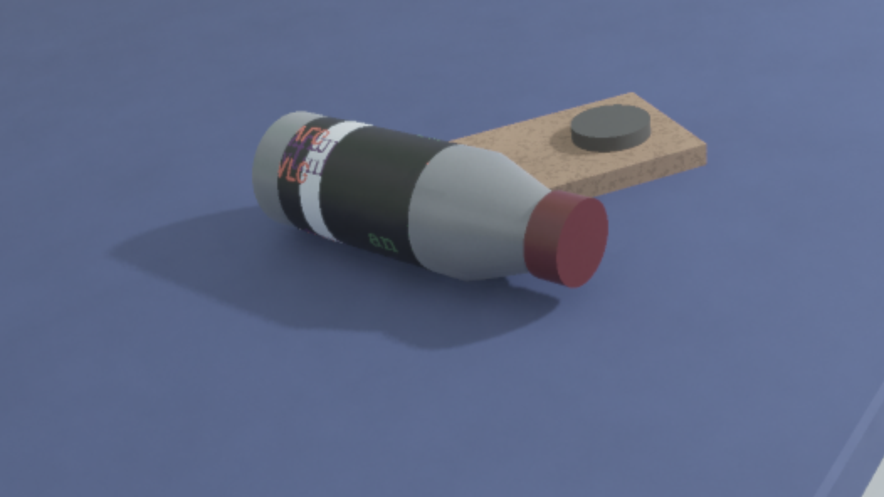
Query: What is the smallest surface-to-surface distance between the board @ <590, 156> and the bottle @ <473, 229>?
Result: 0.9 centimetres
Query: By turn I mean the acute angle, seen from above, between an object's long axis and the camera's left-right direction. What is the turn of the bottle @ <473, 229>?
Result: 40°
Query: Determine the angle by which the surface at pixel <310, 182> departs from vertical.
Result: 27°
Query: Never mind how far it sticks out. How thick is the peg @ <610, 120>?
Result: 3.3 centimetres
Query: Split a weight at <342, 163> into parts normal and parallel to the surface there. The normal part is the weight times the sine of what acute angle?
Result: 51°
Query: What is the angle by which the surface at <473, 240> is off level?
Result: 81°
